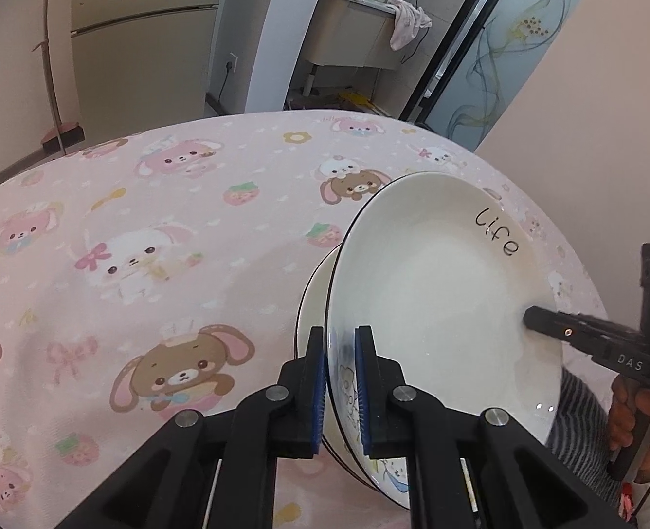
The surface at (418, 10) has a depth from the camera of 1169 mm.
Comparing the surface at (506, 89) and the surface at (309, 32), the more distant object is the surface at (506, 89).
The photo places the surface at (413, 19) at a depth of 1167 mm.
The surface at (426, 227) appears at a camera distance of 171 mm.
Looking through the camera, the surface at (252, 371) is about 169 mm away.
